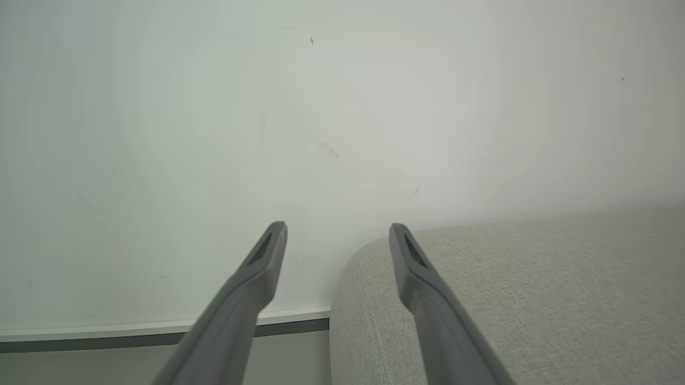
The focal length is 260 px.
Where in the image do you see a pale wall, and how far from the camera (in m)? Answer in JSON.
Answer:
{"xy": [321, 133], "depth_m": 0.432}

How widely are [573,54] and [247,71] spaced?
20.81 inches

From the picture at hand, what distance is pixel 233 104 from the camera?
39.8 centimetres

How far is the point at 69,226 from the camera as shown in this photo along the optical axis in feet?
1.493

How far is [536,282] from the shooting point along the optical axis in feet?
0.815

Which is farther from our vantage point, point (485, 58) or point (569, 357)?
point (485, 58)

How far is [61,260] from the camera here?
483mm

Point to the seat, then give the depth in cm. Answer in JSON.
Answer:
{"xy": [535, 293], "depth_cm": 23.7}

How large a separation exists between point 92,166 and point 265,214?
0.286m

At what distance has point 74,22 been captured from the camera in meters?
0.327

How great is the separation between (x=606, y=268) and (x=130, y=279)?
0.756 metres

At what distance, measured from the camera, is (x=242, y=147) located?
42.9cm

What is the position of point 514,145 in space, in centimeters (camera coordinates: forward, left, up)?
(47.0, -32.6, 12.7)

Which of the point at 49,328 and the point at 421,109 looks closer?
the point at 421,109

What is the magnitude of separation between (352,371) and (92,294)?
0.597 m

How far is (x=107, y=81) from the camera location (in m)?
0.364

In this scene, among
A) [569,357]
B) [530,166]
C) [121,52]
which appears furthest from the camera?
[530,166]

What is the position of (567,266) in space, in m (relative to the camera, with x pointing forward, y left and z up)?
(0.262, -0.242, -0.056)

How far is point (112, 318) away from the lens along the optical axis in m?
0.562
